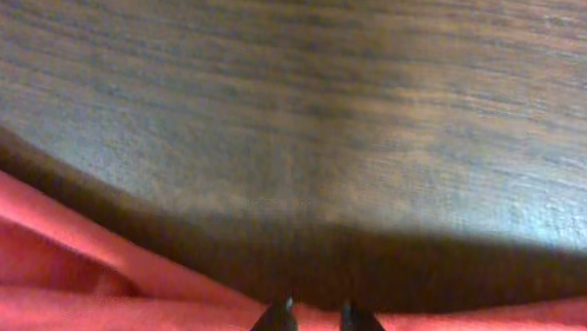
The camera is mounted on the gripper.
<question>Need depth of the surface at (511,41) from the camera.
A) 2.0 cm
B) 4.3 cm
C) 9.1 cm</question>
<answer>C</answer>
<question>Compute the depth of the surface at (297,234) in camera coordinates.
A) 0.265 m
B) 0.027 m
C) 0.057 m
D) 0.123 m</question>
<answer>D</answer>
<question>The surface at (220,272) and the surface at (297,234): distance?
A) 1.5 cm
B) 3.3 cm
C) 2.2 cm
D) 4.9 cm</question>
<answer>B</answer>
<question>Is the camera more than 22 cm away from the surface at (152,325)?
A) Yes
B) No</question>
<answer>B</answer>
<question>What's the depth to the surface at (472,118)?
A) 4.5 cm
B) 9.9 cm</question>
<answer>B</answer>
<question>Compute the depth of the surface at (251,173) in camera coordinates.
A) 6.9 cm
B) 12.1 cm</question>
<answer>B</answer>
